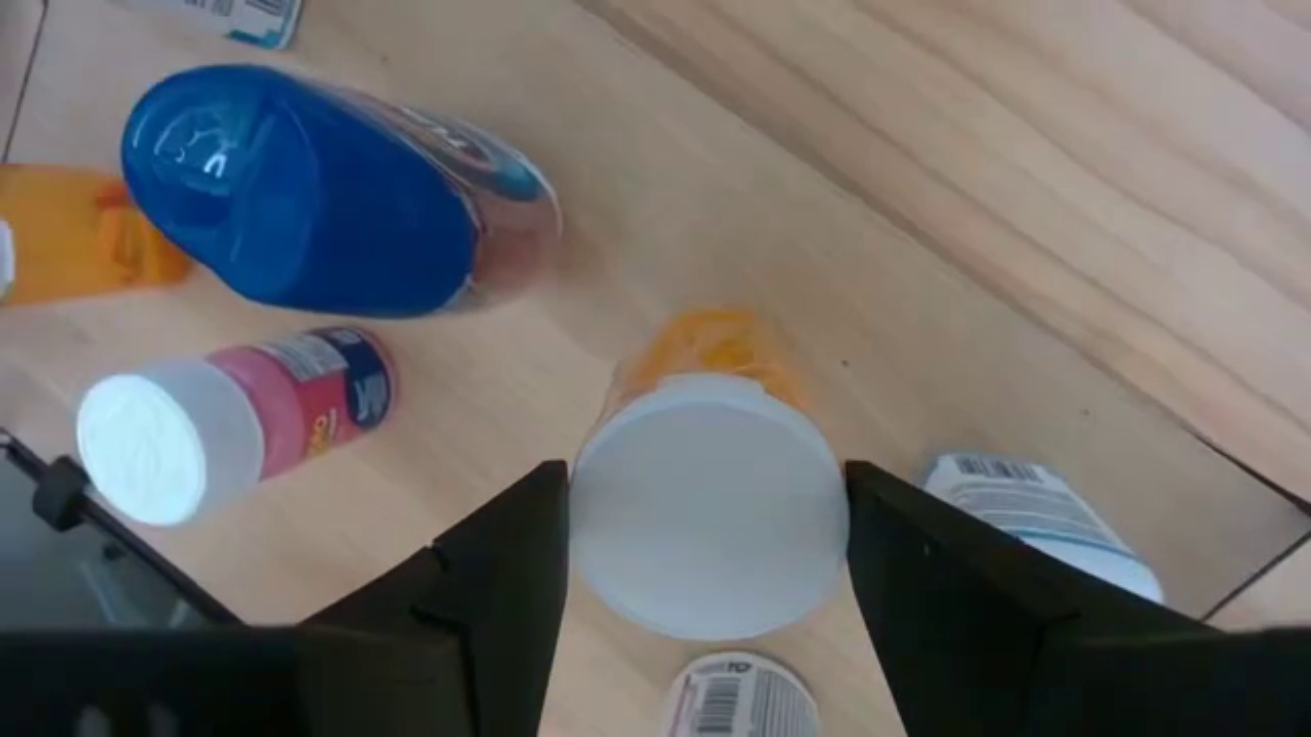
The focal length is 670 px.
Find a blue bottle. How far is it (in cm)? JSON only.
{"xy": [353, 205], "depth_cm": 11.8}
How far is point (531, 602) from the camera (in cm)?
7.8
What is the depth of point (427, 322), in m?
0.22
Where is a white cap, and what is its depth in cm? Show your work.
Pixel: (707, 492)
Endpoints: (709, 375), (709, 639)
Size in the image = 639 − 375 = 264 px
Physical size ≈ 4.4 cm
Depth = focal length × physical size / size in the image = 670 × 4.4 / 264 = 11.2 cm
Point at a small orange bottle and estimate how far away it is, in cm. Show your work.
Pixel: (85, 246)
Endpoints: (95, 172), (95, 293)
Size in the image = 293 − 172 = 121 px
Physical size ≈ 3.7 cm
Depth = focal length × physical size / size in the image = 670 × 3.7 / 121 = 20.5 cm
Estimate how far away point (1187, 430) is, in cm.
17.6
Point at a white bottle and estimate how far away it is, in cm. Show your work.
Pixel: (994, 488)
Endpoints: (941, 456), (1139, 558)
Size in the image = √((1139 − 941)² + (558 − 456)²) = 223 px
Physical size ≈ 5.3 cm
Depth = focal length × physical size / size in the image = 670 × 5.3 / 223 = 15.9 cm
